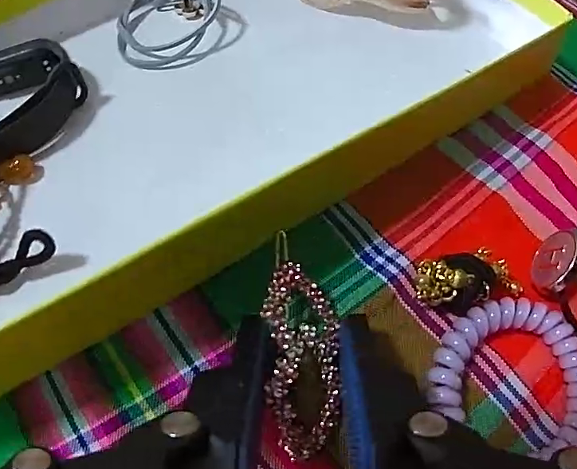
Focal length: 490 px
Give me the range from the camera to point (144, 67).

18.2 centimeters from the camera.

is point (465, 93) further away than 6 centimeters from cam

Yes

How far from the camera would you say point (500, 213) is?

15.1 centimeters.

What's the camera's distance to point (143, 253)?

That's 10.5 centimeters.

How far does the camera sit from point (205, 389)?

I'd say 9.4 centimeters.

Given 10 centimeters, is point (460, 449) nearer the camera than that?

Yes

